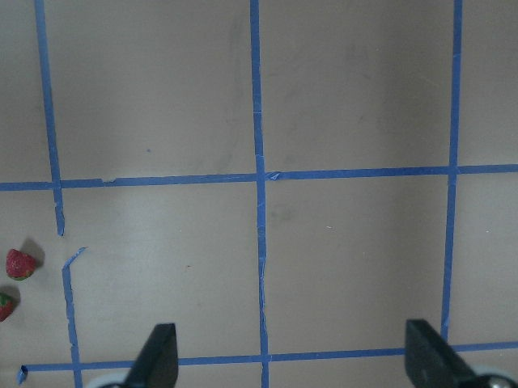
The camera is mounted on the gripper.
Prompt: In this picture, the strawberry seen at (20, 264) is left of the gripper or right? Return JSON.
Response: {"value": "left"}

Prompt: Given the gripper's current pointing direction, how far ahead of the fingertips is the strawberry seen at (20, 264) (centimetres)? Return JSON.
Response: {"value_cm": 26.5}

